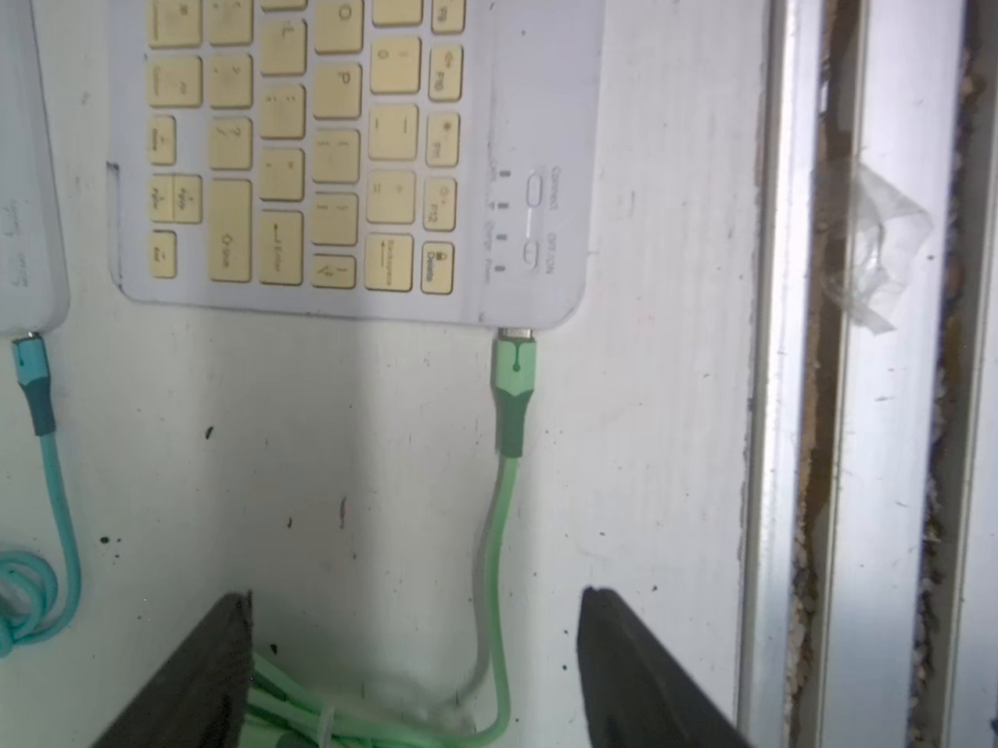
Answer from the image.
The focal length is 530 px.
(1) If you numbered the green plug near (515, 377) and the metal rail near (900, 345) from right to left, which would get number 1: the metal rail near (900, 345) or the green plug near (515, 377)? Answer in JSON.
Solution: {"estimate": "the metal rail"}
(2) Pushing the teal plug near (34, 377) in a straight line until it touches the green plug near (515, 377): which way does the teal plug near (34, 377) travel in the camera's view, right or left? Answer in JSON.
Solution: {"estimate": "right"}
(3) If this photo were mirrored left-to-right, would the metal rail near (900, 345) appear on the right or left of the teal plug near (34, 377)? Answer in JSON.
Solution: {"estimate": "left"}
